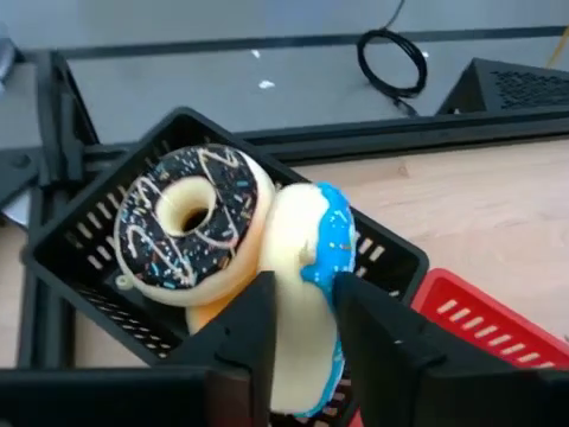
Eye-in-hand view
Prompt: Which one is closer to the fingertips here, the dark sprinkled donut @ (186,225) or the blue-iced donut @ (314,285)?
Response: blue-iced donut

